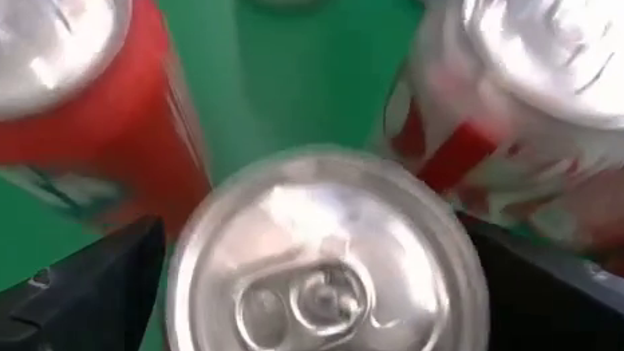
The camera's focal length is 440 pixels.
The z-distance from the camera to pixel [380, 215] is 3 in.
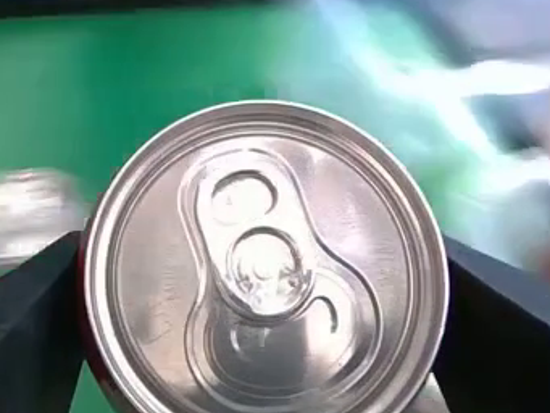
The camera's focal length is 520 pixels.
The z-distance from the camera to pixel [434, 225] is 4 in.
